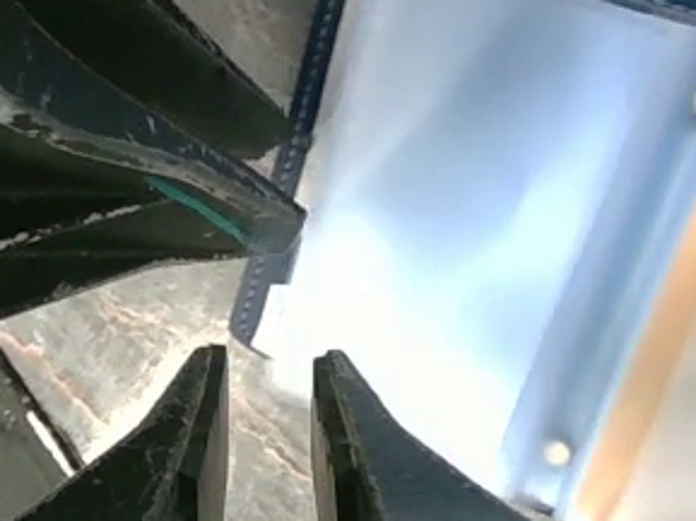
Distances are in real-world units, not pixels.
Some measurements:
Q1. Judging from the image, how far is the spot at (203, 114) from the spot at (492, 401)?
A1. About 81 mm.

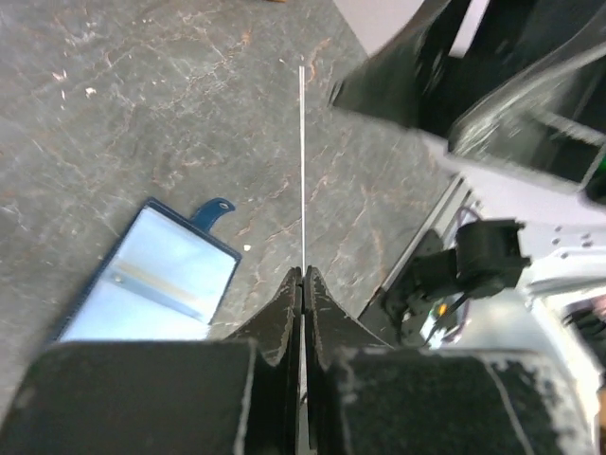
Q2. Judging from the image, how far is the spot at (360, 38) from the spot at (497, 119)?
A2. About 645 mm.

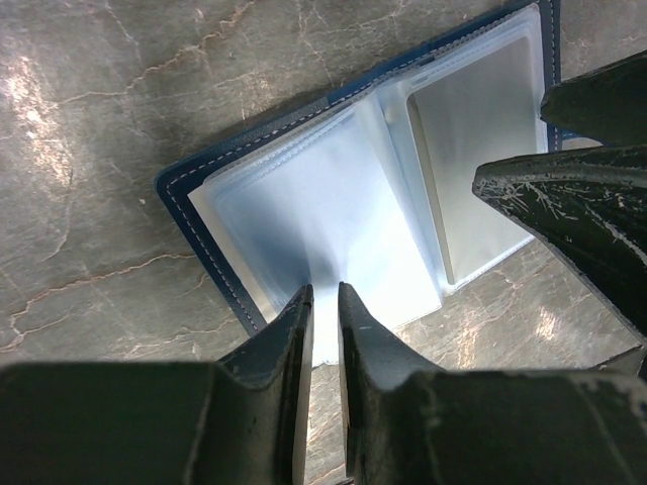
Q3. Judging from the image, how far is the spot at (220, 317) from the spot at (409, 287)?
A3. About 79 mm.

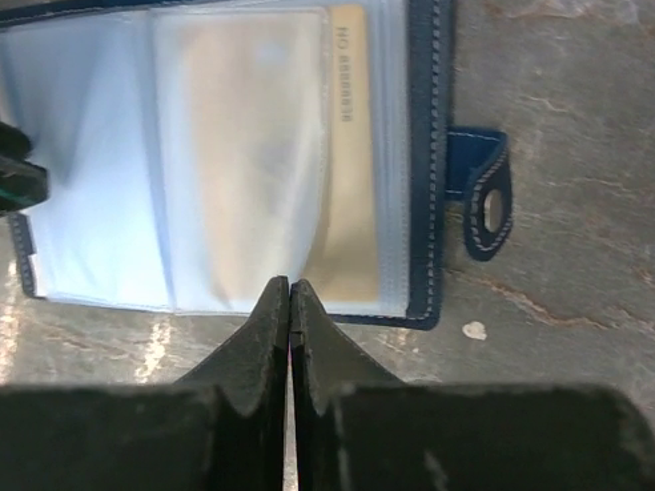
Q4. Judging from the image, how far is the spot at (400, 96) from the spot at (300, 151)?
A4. About 32 mm.

